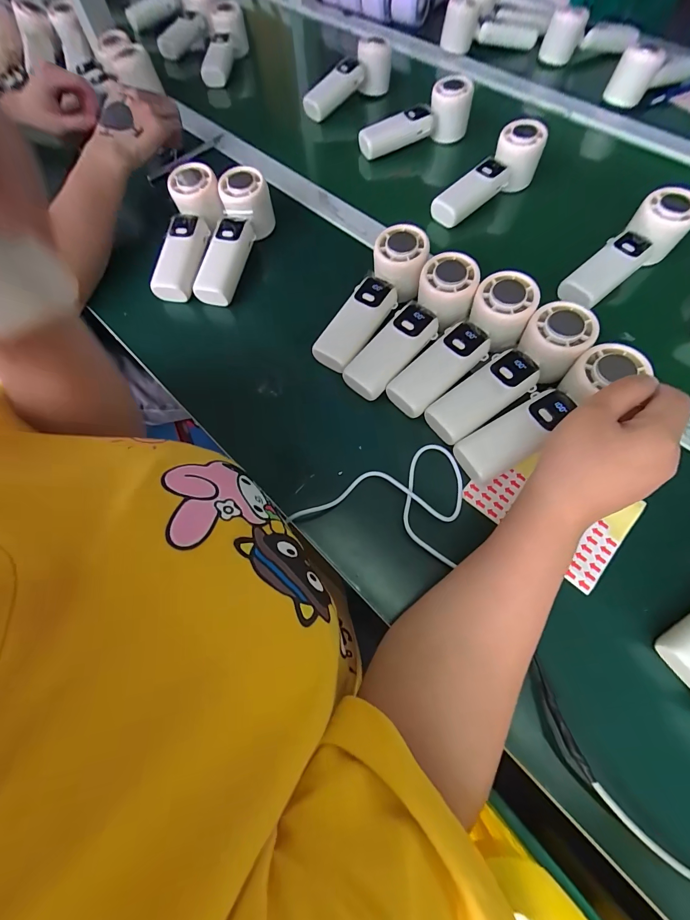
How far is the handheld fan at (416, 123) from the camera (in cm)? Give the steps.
Endpoints: (364, 157), (474, 86)
Real span ≈ 19.3 cm
Apparent span = √((474 − 364)² + (157 − 86)²) = 131 px
Focal length ≈ 350 px
Depth = focal length × real span / apparent span = 350 × 19.3 / 131 = 51.6 cm
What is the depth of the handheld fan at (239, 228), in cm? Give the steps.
Endpoints: (255, 168), (220, 307)
Real span ≈ 16.7 cm
Apparent span = √((255 − 220)² + (307 − 168)²) = 143 px
Depth = focal length × real span / apparent span = 350 × 16.7 / 143 = 40.9 cm
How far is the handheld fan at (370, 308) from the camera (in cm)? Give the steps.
Endpoints: (419, 228), (334, 371)
Real span ≈ 17.3 cm
Apparent span = √((419 − 334)² + (371 − 228)²) = 166 px
Depth = focal length × real span / apparent span = 350 × 17.3 / 166 = 36.5 cm
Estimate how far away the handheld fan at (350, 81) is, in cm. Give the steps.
Endpoints: (312, 120), (389, 44)
Real span ≈ 17.9 cm
Apparent span = √((389 − 312)² + (120 − 44)²) = 108 px
Depth = focal length × real span / apparent span = 350 × 17.9 / 108 = 58.0 cm
